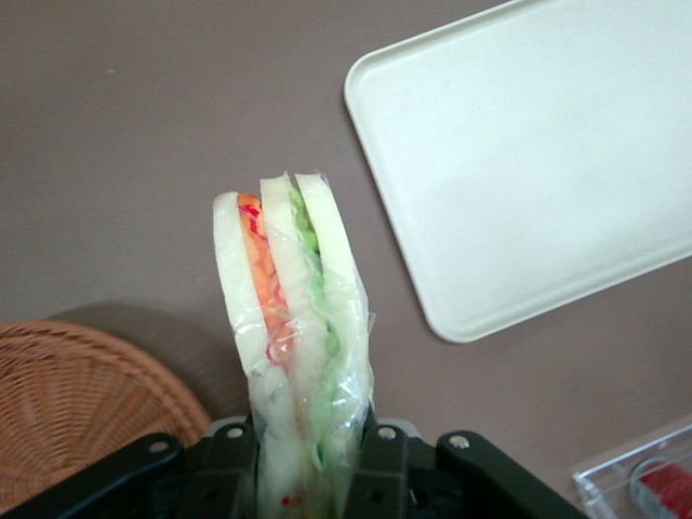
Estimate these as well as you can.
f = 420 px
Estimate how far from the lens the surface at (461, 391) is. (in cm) 38 cm
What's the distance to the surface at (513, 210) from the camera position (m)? 0.38 m
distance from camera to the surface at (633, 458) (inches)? 15 in
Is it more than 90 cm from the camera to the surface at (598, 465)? No
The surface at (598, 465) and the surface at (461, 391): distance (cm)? 15 cm
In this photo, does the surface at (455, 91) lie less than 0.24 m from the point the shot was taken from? No
